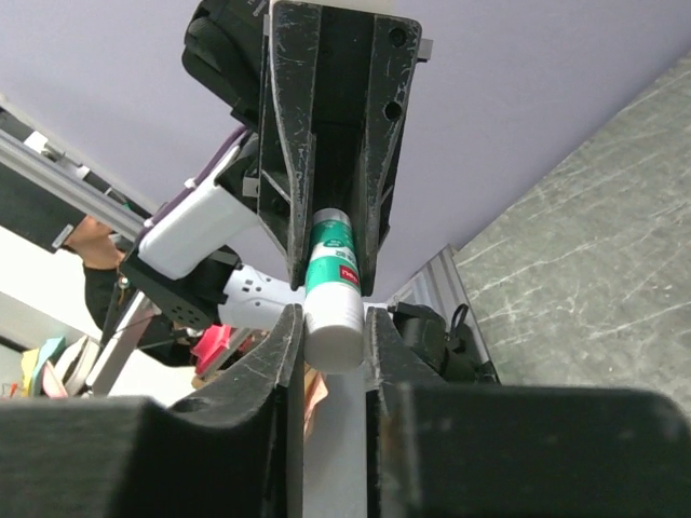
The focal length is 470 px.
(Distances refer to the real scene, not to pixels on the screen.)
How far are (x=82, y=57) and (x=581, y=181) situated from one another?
0.75 m

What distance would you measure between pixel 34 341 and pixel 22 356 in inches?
4.63

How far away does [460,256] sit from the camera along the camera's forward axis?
79.1cm

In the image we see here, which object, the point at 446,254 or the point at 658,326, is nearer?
the point at 658,326

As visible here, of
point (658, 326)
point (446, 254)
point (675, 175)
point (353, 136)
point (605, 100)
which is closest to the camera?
point (353, 136)

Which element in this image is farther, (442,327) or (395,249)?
(395,249)

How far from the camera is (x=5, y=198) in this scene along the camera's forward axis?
2.820ft

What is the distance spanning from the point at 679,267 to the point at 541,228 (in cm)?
21.8

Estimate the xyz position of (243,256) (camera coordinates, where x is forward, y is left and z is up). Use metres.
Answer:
(0.846, 0.182, 0.005)

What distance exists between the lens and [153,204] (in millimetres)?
823

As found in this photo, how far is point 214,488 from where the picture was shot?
50 millimetres

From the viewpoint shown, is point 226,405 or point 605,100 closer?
point 226,405

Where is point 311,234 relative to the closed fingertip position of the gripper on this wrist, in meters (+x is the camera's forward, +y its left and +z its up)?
(0.041, 0.013, 0.028)

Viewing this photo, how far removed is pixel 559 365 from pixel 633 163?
293 millimetres

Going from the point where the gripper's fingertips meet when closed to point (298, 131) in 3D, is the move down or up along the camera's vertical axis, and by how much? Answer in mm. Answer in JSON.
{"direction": "up", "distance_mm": 71}

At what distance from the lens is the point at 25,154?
0.71 metres

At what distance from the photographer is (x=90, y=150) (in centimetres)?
77.5

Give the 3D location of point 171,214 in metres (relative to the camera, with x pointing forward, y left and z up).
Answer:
(0.444, 0.163, 0.042)

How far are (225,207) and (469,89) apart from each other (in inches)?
17.88

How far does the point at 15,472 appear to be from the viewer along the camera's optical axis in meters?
0.03

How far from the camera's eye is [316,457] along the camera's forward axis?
78.3cm

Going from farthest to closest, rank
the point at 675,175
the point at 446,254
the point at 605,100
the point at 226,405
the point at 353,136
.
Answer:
1. the point at 446,254
2. the point at 605,100
3. the point at 675,175
4. the point at 353,136
5. the point at 226,405

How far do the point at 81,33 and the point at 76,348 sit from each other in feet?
9.10

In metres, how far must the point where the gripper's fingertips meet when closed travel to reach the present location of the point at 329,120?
0.10

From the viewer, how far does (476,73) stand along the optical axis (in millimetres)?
673

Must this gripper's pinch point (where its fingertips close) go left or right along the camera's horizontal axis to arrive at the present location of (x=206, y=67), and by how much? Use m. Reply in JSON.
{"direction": "left", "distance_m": 0.089}

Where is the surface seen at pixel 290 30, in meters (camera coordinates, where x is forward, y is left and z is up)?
(0.197, 0.023, 0.096)
